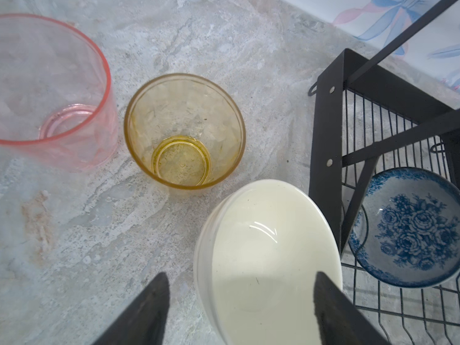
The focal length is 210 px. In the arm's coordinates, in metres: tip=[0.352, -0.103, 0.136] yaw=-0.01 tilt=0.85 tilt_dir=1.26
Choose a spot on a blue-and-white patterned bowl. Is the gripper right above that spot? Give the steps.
Blue-and-white patterned bowl: pixel (416, 250)
Spot straight below the gripper: (198, 262)
Gap right in the picture ≈ 0.235 m
Gap up in the picture ≈ 0.008 m
Picture right, in the arm's axes = (cos(yaw), sin(yaw)) = (cos(-0.01), sin(-0.01)) = (1.000, -0.010)
Picture up, in the arm's axes = (-sin(yaw), cos(yaw)) = (0.010, 1.000)
Move = gap right · picture right + gap up · picture up = 0.235 · (1.000, -0.010) + 0.008 · (0.010, 1.000) = (0.235, 0.006) m
Goal = tip + move = (0.352, -0.103) + (0.235, 0.006) = (0.587, -0.097) m
Length of the move = √(0.235² + 0.006²) = 0.235 m
Lined up (within 0.02 m)? 0.235 ≥ 0.02, so no
